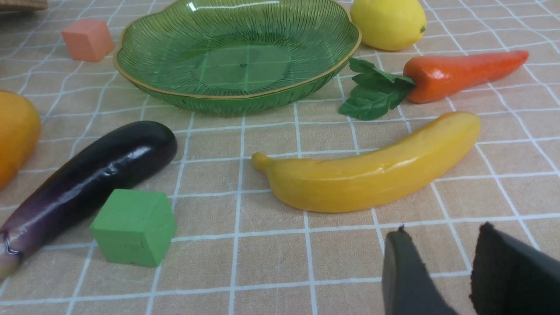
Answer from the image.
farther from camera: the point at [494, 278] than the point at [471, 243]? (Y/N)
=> N.
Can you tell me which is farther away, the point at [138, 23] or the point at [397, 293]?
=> My answer is the point at [138, 23].
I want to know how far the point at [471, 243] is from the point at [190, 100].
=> Close to 24.2 centimeters.
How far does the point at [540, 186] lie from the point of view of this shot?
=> Close to 29.2 centimeters.
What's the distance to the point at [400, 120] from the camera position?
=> Roughly 35.7 centimeters from the viewpoint.
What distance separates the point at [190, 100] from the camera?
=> Around 33.9 centimeters.
